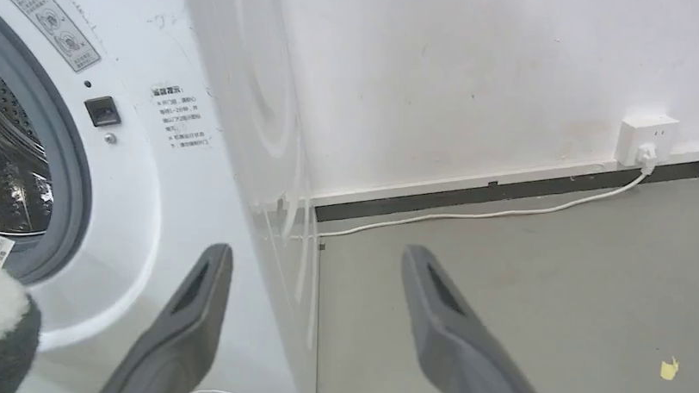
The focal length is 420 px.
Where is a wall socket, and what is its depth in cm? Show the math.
Position in the image: (646, 129)
Edges: (618, 140), (673, 140)
Size in the image = 673 − 618 = 55 px
Real size ≈ 10.5 cm
Distance from the camera = focal length × real size ÷ size in the image = 420 × 10.5 ÷ 55 = 80.2 cm
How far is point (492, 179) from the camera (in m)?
0.903
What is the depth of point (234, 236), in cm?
36.9
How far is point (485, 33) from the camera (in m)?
0.754
